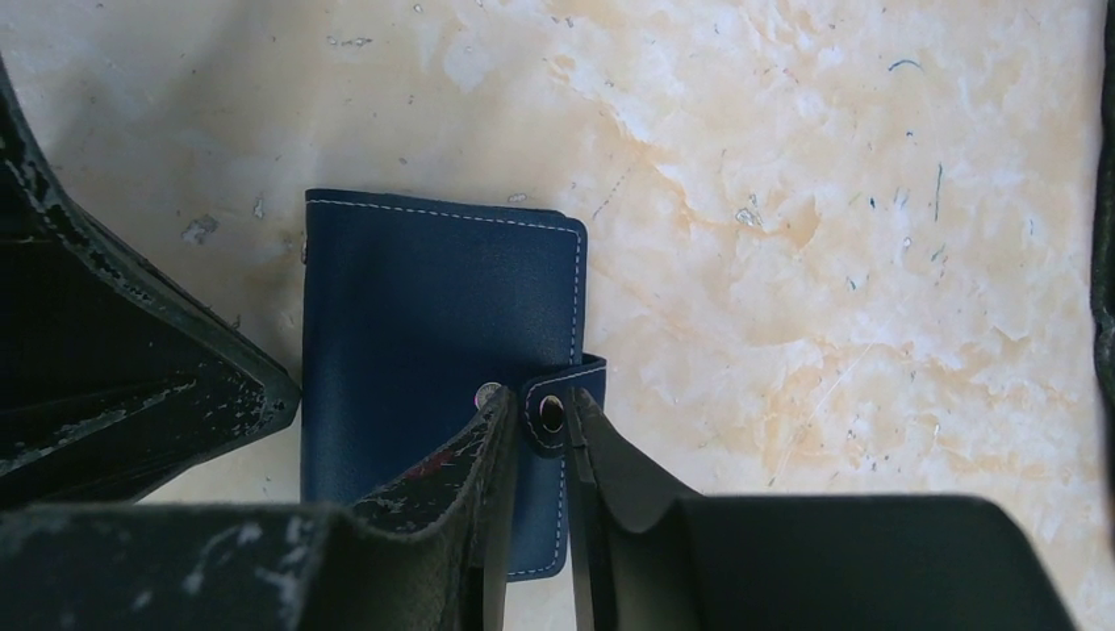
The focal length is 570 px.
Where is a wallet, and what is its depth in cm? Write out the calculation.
Pixel: (447, 281)
Edge pixels: (304, 382), (604, 390)
Apparent size = √((604 − 304)² + (390 − 382)²) = 300 px
Physical size ≈ 8.4 cm
Distance from the camera = focal length × physical size / apparent size = 570 × 8.4 / 300 = 16.0 cm
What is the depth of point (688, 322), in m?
0.199
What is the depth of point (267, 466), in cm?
15.4
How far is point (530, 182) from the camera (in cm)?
17.6
